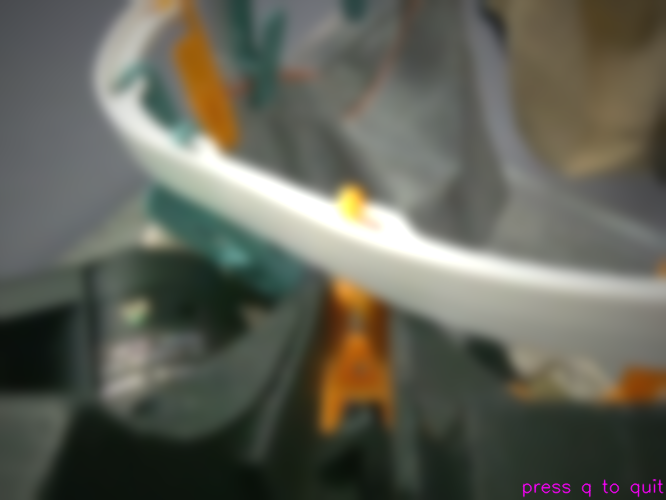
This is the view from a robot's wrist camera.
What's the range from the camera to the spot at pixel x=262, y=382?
8.5 centimetres.
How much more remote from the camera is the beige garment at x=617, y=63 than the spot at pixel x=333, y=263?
33.8 centimetres.
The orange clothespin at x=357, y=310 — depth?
14.3 centimetres.
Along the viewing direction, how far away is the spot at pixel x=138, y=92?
19.8 centimetres.
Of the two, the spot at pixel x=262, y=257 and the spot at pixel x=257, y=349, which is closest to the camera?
The spot at pixel x=257, y=349.
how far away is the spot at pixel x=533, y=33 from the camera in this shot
45.5 centimetres.
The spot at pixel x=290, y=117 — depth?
29.9 centimetres.
